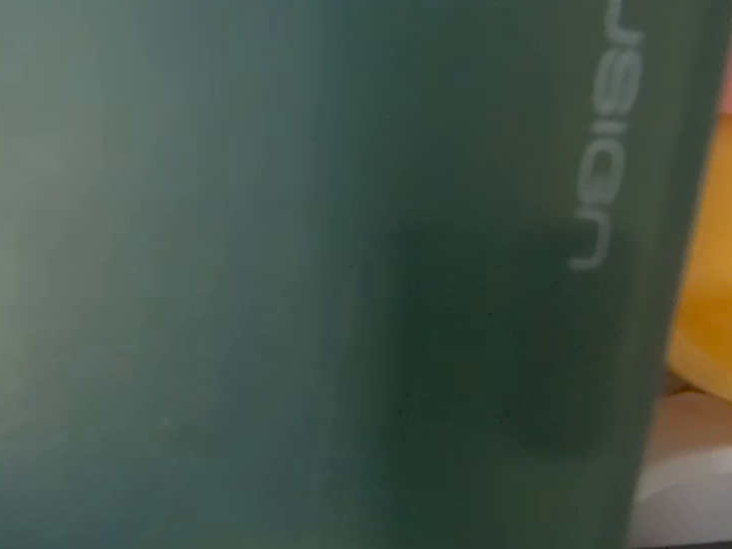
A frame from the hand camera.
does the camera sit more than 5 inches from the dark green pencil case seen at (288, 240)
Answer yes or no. No
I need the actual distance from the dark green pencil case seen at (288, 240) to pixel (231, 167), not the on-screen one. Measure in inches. 0.3
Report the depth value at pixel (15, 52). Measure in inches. 2.0
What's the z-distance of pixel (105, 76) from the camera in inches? 2.1
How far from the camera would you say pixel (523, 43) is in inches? 2.3
